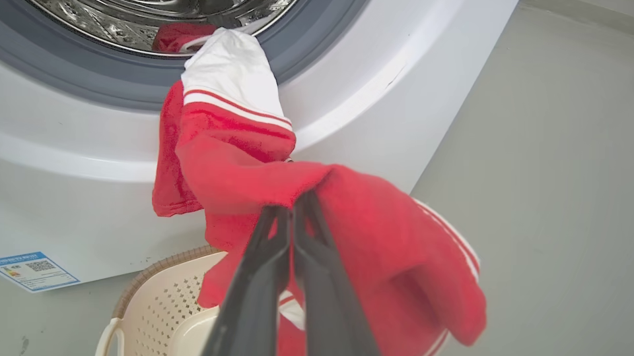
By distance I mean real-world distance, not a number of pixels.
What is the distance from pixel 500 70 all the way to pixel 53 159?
1.130 meters

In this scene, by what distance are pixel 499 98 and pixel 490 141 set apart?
0.195m

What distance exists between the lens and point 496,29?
32.3cm

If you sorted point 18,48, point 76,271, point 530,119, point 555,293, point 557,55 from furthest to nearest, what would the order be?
point 557,55, point 530,119, point 555,293, point 76,271, point 18,48

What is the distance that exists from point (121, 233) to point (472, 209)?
24.58 inches

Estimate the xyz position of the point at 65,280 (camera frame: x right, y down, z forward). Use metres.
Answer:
(-0.372, 0.152, 0.448)

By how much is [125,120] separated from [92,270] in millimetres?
281

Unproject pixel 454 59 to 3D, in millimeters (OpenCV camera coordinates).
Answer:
(140, -123, 339)

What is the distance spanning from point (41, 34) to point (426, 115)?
394 millimetres

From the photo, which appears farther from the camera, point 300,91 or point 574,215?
point 574,215

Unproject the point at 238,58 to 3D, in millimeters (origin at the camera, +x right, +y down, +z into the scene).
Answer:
(-70, -106, 283)

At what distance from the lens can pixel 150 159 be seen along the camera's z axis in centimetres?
34.2

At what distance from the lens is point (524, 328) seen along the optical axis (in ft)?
1.727

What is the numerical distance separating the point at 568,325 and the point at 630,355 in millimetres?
99

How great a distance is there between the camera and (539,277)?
1.919 ft

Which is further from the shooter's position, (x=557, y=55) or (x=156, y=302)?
(x=557, y=55)

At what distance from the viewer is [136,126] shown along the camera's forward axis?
308mm

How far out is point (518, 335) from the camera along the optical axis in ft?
1.699

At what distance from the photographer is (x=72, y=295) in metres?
0.481

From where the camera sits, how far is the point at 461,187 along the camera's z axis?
0.705 meters

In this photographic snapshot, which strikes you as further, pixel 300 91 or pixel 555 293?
pixel 555 293

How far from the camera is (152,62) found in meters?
0.329

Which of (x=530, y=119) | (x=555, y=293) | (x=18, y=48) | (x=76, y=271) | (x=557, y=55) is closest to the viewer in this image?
(x=18, y=48)
